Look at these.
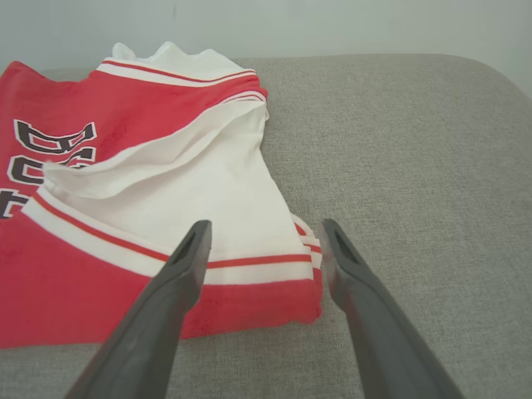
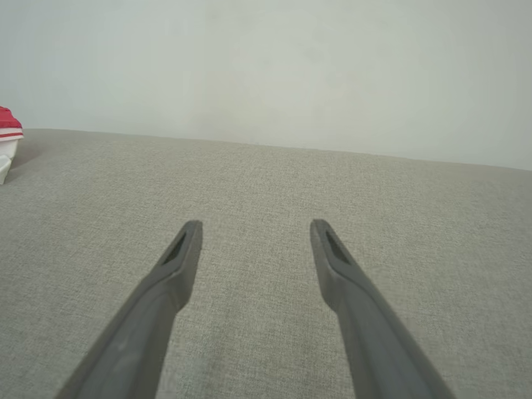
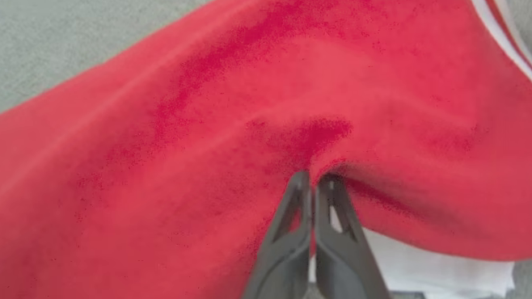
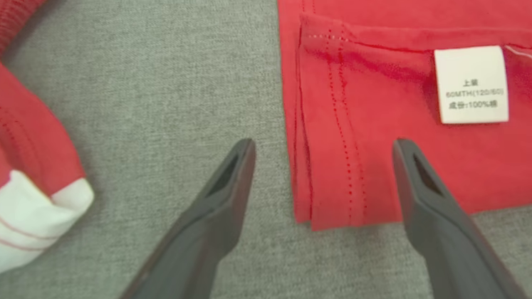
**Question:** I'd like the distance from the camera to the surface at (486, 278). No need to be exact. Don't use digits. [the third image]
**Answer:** fourteen centimetres

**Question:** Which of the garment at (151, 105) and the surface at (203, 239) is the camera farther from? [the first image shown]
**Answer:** the garment at (151, 105)

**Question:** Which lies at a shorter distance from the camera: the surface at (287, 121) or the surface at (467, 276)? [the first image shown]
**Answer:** the surface at (467, 276)

